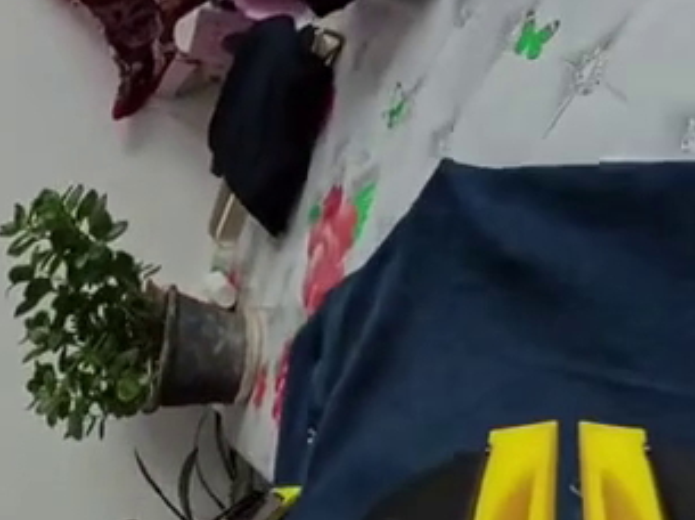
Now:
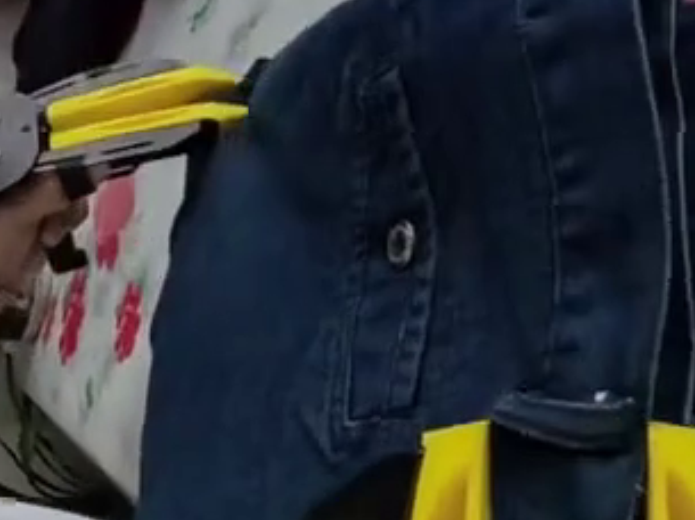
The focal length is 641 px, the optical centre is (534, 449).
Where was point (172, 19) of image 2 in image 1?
[365, 114]
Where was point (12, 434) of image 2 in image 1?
[222, 487]
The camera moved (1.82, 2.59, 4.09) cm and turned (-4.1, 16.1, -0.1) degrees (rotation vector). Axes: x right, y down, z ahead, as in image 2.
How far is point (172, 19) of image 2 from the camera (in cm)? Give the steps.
In image 1: (365, 114)
Lens distortion: too large to triangulate
Depth by eye ≈ 63.0 cm
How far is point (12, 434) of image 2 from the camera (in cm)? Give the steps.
In image 1: (222, 487)
Lens distortion: too large to triangulate
Depth by eye ≈ 126.0 cm
